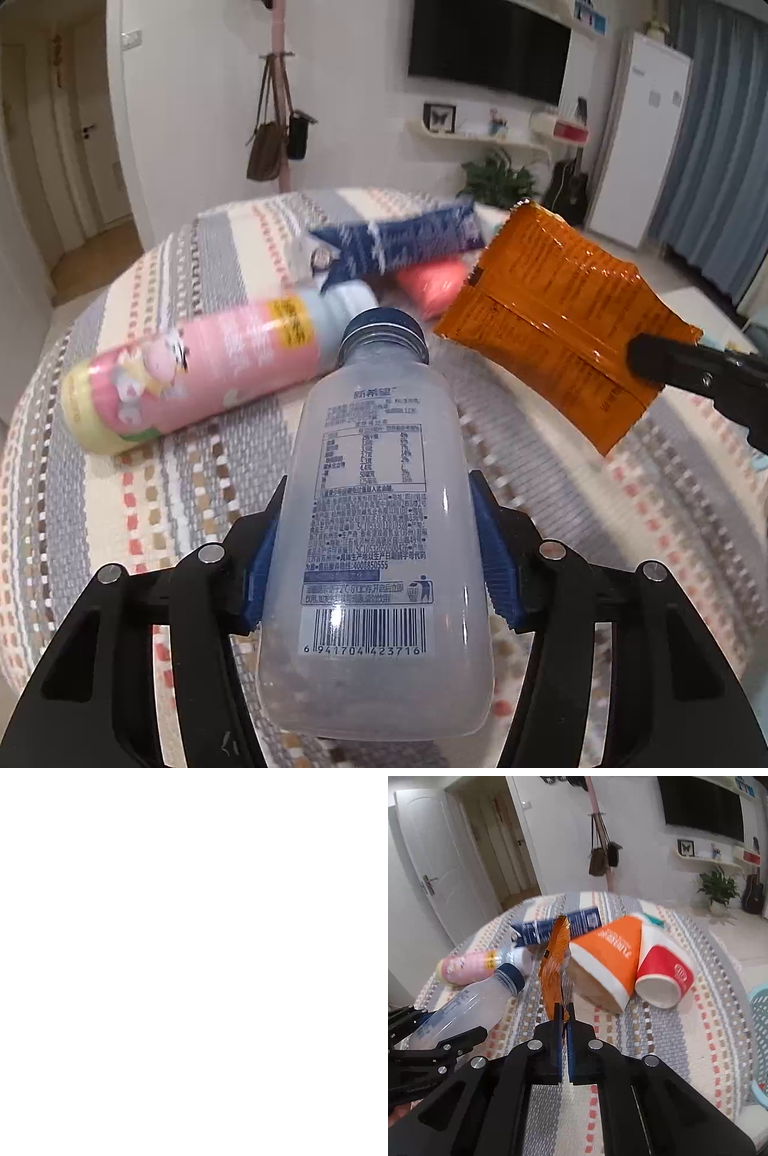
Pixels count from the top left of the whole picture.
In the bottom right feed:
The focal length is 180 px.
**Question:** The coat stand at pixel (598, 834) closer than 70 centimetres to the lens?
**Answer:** No.

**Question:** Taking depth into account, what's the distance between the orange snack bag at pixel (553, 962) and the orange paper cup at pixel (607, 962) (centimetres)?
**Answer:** ~7 centimetres

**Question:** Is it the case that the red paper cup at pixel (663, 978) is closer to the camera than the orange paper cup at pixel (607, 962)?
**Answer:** Yes.

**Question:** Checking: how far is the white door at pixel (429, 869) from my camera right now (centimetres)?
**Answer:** Close to 89 centimetres.

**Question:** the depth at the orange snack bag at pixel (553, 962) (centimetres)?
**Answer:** 13 centimetres.

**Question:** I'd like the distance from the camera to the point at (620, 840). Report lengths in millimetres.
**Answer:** Somewhere near 1307 millimetres.

